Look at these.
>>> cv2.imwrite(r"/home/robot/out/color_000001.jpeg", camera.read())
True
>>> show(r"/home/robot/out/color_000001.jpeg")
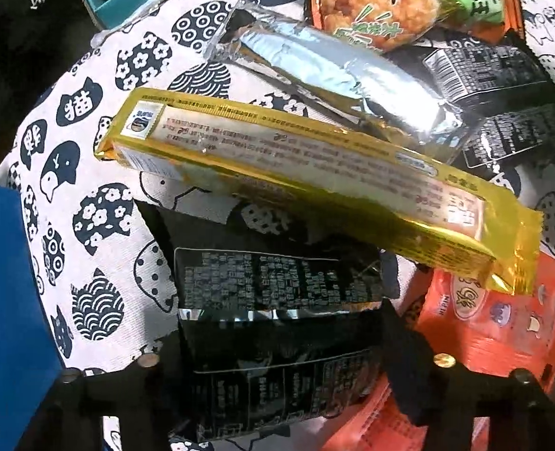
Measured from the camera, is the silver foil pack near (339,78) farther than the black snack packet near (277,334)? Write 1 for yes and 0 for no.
1

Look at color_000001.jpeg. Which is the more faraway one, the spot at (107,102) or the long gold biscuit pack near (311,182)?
the spot at (107,102)

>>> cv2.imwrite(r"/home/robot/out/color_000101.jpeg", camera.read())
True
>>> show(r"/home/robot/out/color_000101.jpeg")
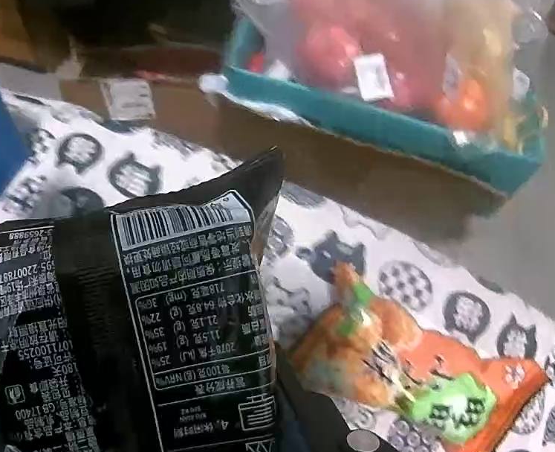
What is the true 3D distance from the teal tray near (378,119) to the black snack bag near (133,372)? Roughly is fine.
38 centimetres

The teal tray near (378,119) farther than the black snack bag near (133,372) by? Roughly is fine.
34 centimetres

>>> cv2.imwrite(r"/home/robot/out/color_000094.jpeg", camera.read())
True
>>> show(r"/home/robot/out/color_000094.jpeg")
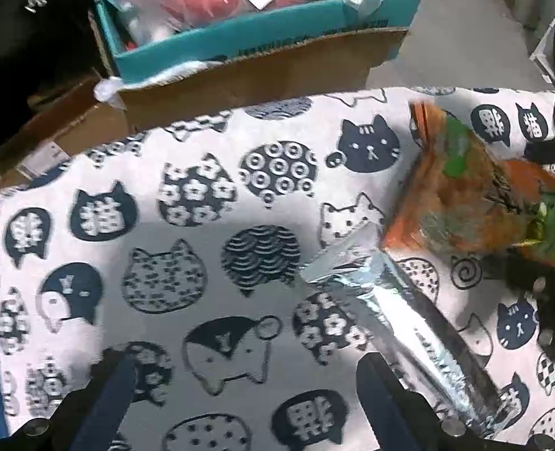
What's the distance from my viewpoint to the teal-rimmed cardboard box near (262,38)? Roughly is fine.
30 centimetres

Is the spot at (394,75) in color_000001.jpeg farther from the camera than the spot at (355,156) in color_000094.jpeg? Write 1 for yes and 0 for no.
0

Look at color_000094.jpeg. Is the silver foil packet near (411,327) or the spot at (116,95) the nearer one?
the silver foil packet near (411,327)

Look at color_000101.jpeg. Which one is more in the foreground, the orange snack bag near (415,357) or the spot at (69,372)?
the spot at (69,372)

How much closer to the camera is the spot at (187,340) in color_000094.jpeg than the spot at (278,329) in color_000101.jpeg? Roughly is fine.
14 centimetres

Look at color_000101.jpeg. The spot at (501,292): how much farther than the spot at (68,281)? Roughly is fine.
23 centimetres

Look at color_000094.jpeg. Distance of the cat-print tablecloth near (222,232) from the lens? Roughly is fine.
18 centimetres

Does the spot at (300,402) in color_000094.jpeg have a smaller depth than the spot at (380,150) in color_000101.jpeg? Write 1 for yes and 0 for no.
1

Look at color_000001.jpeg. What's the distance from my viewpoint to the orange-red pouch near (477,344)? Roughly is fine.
10 centimetres

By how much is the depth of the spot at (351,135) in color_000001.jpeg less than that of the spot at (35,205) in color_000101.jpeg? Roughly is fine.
19 centimetres

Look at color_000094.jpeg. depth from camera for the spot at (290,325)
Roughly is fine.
17 centimetres

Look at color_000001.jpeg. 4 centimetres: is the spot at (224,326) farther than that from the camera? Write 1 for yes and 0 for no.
1

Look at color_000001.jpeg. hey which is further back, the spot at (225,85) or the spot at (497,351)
the spot at (225,85)

